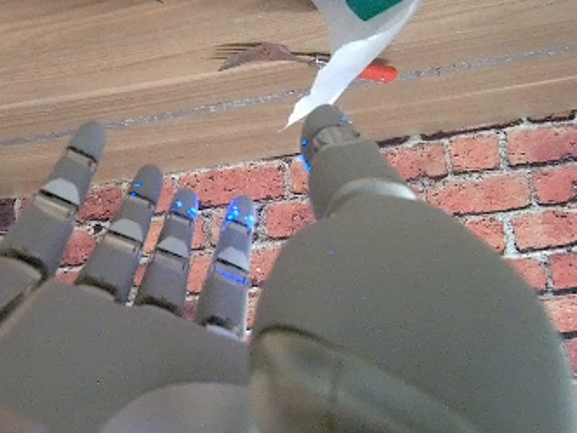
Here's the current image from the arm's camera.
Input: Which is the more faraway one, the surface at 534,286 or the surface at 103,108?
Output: The surface at 534,286.
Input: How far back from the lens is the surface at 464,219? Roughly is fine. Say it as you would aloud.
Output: Thirty inches.
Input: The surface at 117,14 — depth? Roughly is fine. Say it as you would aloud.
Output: Nine inches.
